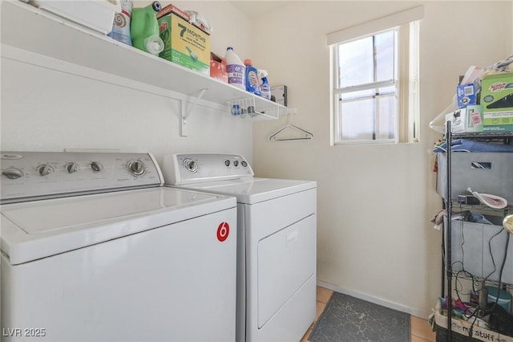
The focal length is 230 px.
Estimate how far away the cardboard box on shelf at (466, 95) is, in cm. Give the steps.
Edge pixels: (465, 84), (465, 107)
Real size ≈ 11.4 cm
Apparent size = 107 - 84 = 23 px
Distance = focal length · real size / apparent size = 230 · 11.4 / 23 = 114.0 cm
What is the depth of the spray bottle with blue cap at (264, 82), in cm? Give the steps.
Edge pixels: (262, 69), (267, 99)
Real size ≈ 24.6 cm
Apparent size = √((267 - 262)² + (99 - 69)²) = 30 px
Distance = focal length · real size / apparent size = 230 · 24.6 / 30 = 188.6 cm
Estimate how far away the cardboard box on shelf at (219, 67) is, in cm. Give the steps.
Edge pixels: (211, 51), (227, 82)
Real size ≈ 23.0 cm
Apparent size = √((227 - 211)² + (82 - 51)²) = 35 px
Distance = focal length · real size / apparent size = 230 · 23.0 / 35 = 151.1 cm
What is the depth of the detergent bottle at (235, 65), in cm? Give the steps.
Edge pixels: (232, 47), (237, 87)
Real size ≈ 28.4 cm
Apparent size = √((237 - 232)² + (87 - 47)²) = 40 px
Distance = focal length · real size / apparent size = 230 · 28.4 / 40 = 163.3 cm
